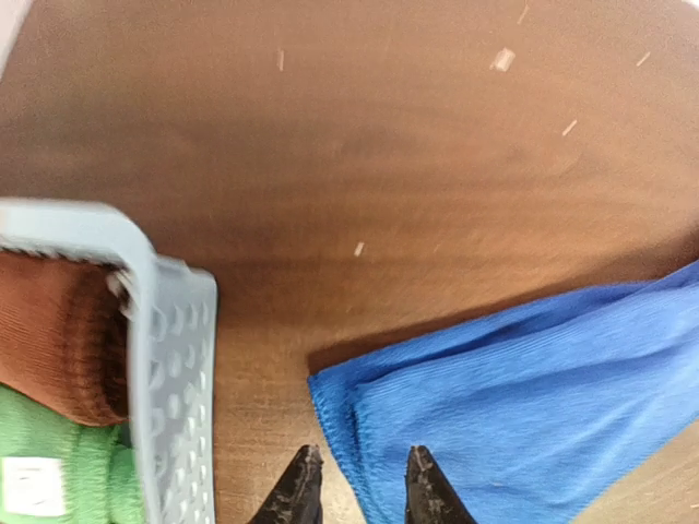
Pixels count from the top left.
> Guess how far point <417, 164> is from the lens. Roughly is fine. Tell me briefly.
170 mm from the camera.
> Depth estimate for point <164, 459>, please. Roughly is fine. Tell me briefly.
About 96 mm.
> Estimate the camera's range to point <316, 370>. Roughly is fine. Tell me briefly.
Roughly 164 mm.
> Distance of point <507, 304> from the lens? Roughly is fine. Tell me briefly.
Estimated at 170 mm.
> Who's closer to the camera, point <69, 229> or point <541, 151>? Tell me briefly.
Going with point <69, 229>.
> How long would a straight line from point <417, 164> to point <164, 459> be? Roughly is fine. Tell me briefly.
Around 161 mm, point to point.
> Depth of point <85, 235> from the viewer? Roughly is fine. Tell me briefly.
About 78 mm.
